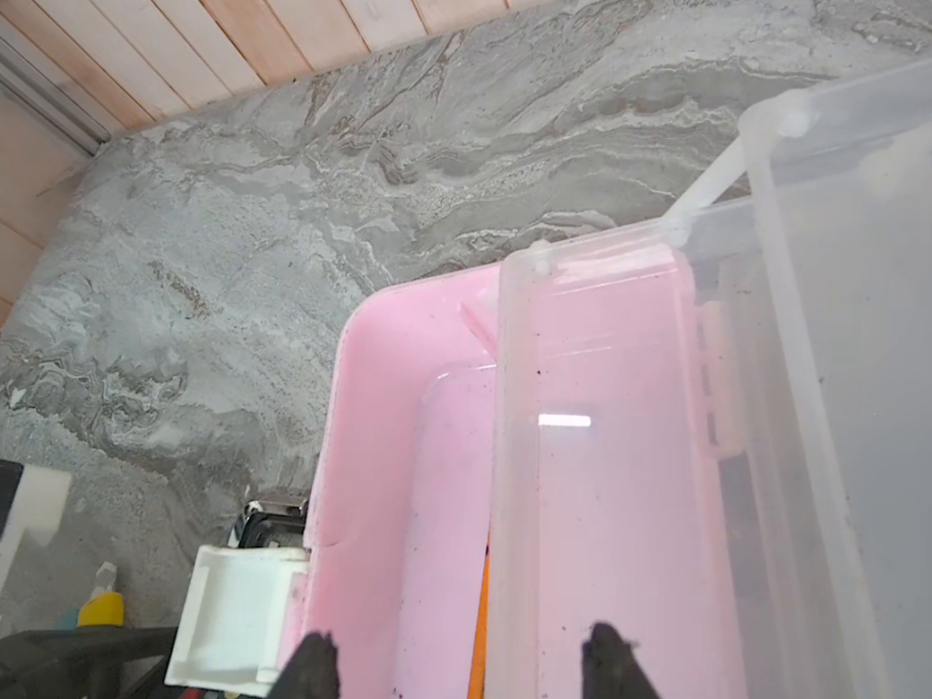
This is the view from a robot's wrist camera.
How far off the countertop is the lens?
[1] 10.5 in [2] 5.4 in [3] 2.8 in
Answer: 1
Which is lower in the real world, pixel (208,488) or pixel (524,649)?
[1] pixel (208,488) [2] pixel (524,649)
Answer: 1
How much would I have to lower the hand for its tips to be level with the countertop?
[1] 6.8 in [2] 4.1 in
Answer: 1
